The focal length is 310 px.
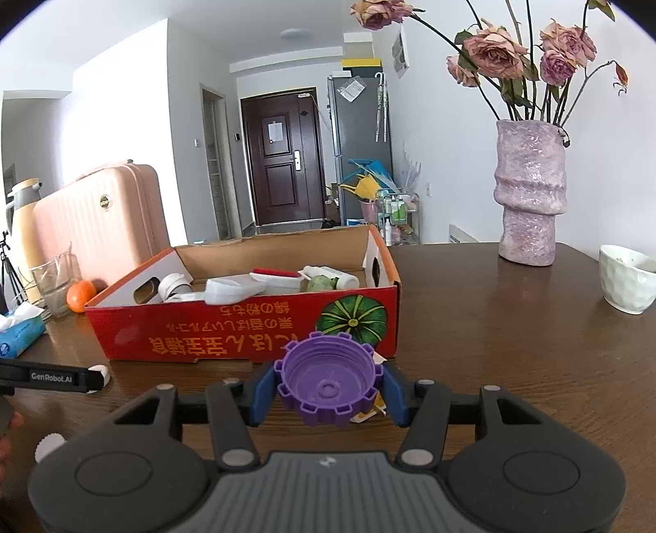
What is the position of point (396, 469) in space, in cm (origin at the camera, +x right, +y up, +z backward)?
(1.3, -3.4, -5.2)

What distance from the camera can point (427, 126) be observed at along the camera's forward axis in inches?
59.59

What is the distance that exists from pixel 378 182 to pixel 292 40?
100.42 inches

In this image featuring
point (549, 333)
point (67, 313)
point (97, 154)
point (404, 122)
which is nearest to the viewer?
point (549, 333)

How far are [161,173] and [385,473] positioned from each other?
299.4cm

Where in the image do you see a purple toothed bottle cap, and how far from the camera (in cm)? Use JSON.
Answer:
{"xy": [328, 376], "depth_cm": 13.9}

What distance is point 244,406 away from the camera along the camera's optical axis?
93 mm

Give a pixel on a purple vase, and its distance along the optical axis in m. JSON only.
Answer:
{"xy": [531, 192], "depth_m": 0.374}

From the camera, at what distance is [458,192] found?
4.055ft

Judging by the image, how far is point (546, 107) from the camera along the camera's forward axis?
305 millimetres

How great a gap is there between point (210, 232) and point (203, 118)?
4.475 ft

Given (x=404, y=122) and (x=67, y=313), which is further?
(x=404, y=122)

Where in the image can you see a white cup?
[627,279]

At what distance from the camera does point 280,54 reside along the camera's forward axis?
3.31 meters

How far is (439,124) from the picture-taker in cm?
130.9

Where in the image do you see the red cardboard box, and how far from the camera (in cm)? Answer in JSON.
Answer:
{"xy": [245, 328], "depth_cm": 25.1}

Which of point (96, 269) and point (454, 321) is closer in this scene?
point (454, 321)

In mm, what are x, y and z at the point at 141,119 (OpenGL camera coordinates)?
(-1748, 1651, -2085)

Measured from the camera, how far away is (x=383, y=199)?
187.1cm

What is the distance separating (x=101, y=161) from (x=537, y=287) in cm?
347.5

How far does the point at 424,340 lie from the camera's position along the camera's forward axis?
0.28 m
